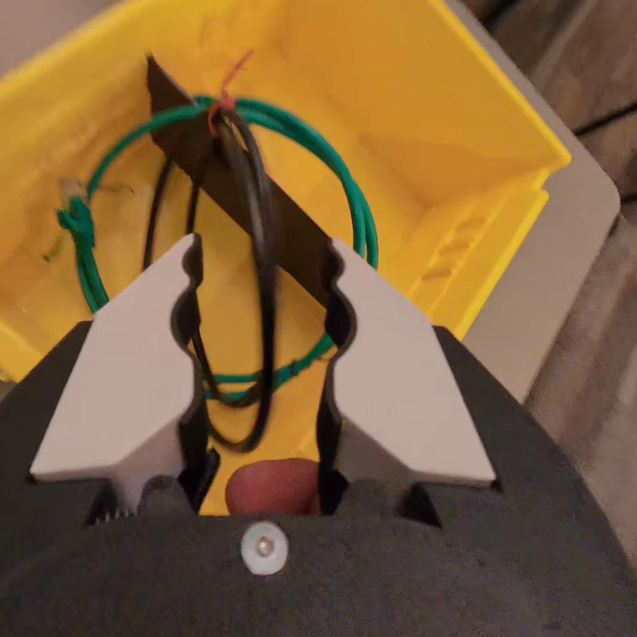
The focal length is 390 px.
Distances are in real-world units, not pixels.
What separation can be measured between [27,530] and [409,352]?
0.074m

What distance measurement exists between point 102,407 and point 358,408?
47 millimetres

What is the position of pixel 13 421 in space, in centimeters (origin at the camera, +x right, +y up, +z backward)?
(-5.4, -1.8, -6.4)

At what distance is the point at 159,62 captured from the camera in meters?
0.181

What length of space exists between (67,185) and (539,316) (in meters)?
0.385

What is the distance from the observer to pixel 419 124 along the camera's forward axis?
0.277 metres

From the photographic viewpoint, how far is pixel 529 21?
5.196ft

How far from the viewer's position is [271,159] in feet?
0.897

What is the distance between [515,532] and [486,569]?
0.036ft

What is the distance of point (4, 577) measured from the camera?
0.158 ft

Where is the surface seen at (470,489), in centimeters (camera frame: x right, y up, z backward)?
(2.2, -2.6, -6.8)

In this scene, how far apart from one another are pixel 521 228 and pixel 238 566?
0.232 meters

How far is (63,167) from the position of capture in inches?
6.93

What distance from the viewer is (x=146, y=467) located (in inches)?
2.54

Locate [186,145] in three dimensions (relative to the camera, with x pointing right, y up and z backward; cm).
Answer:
(-7.7, 10.1, -20.9)

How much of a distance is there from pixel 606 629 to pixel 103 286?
0.240 meters

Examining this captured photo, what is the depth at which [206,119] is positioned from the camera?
17.4 centimetres

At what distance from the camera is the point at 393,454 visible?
0.070 meters
